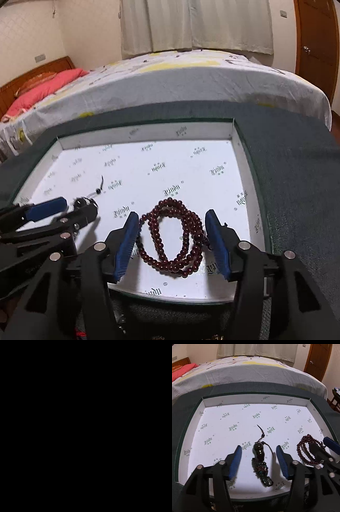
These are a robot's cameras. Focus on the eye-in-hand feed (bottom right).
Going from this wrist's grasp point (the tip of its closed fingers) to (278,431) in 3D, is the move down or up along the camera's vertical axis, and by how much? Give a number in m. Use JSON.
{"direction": "up", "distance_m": 0.027}

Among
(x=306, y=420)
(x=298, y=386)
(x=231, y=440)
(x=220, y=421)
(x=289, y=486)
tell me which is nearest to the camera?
(x=289, y=486)

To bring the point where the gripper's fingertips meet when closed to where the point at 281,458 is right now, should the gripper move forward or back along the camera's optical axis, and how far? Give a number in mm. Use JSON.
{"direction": "back", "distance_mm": 39}

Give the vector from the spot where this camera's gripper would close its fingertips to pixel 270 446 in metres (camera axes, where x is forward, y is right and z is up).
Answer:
(0.008, 0.021, 0.001)

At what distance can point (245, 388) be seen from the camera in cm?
29.8

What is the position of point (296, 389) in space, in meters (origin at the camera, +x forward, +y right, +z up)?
(0.348, 0.216, 0.204)

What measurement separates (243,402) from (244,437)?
10.1 cm

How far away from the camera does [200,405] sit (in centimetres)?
16.8

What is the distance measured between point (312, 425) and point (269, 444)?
0.138 meters

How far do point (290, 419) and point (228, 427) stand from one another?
145 millimetres

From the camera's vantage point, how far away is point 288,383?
14.55 inches

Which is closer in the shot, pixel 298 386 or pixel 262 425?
pixel 262 425

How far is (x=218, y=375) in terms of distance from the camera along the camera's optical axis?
0.318 meters

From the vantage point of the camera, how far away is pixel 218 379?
331 mm

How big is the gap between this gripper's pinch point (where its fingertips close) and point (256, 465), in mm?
30

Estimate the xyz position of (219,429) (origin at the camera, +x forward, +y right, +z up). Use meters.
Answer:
(0.153, -0.075, -0.003)

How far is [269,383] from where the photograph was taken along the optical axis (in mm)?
347

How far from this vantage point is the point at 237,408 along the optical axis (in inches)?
7.53

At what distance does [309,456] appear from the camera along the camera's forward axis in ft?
0.408

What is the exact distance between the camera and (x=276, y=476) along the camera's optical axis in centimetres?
10.6

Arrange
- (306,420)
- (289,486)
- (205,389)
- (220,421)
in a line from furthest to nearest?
(205,389)
(306,420)
(220,421)
(289,486)

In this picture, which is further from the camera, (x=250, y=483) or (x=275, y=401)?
(x=275, y=401)

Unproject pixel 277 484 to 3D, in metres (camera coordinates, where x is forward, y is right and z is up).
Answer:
(0.099, 0.032, -0.088)

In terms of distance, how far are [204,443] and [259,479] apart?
0.120 metres

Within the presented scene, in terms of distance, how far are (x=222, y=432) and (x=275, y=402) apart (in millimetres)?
157

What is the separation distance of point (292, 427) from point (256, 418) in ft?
0.272

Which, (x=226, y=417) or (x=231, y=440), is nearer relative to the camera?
(x=231, y=440)
